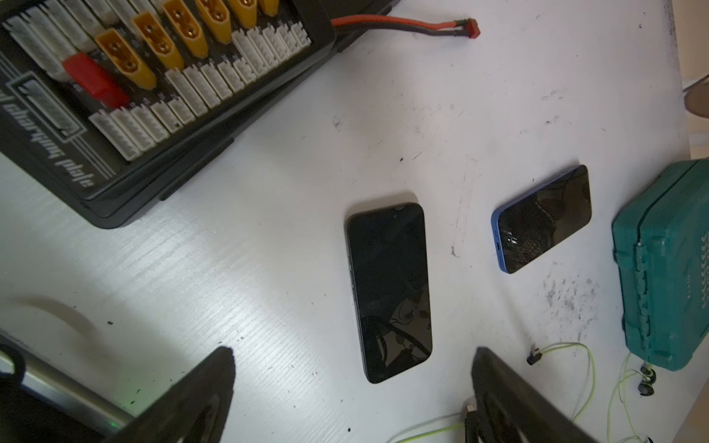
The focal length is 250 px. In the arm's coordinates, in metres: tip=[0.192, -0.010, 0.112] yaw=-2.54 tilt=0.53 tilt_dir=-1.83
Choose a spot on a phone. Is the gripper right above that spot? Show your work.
Phone: at (537, 220)
Spot straight below the gripper: (297, 274)
Gap right in the picture ≈ 0.258 m
Gap up in the picture ≈ 0.026 m
Picture right, in the arm's axes = (cos(yaw), sin(yaw)) = (cos(-2.54), sin(-2.54)) = (-0.824, -0.566)
Picture up, in the arm's axes = (-sin(yaw), cos(yaw)) = (0.566, -0.824)
Move = gap right * picture right + gap up * picture up = 0.258 * (-0.824, -0.566) + 0.026 * (0.566, -0.824) = (-0.198, -0.167) m
Goal = tip + move = (0.192, -0.010) + (-0.198, -0.167) = (-0.006, -0.177) m
Distance to move = sqrt((-0.198)^2 + (-0.167)^2) = 0.259 m
Lined up (within 0.02 m)? 0.259 >= 0.02, so no
